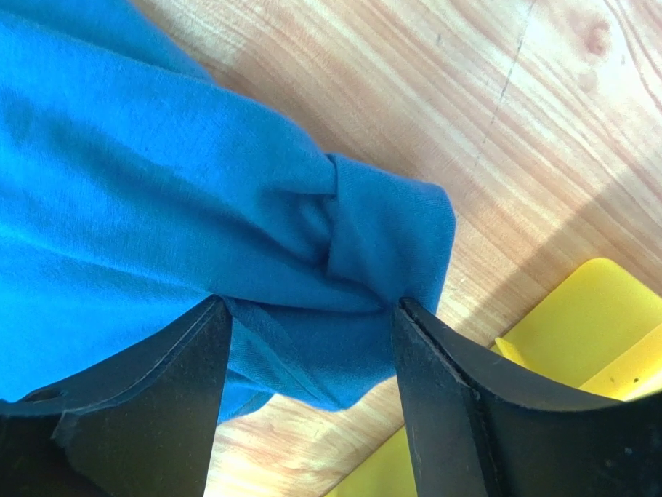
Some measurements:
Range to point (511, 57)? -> about 5.7 inches
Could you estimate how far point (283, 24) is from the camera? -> about 5.2 inches
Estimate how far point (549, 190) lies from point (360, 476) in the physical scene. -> about 6.6 inches
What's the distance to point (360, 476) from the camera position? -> about 9.4 inches
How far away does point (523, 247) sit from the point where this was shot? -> about 7.2 inches
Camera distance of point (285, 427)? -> about 8.8 inches
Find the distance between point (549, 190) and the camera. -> about 6.7 inches
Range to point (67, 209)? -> about 5.2 inches
